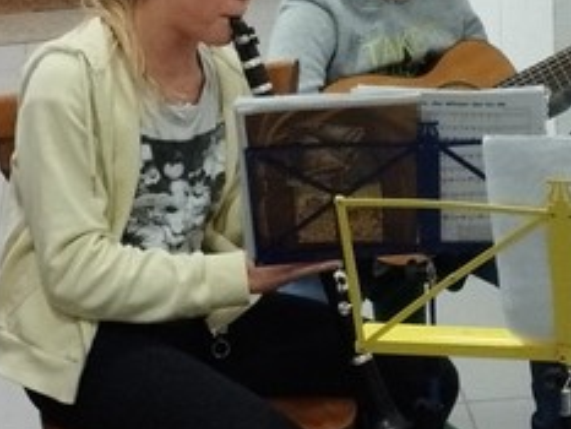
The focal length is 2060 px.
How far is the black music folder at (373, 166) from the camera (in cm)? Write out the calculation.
Edges: (238, 144), (546, 133)
Real size ≈ 34.9 cm
Size in the image = sqrt((546 - 238)^2 + (144 - 133)^2) = 308 px
Distance = focal length * real size / size in the image = 2060 * 34.9 / 308 = 233.4 cm
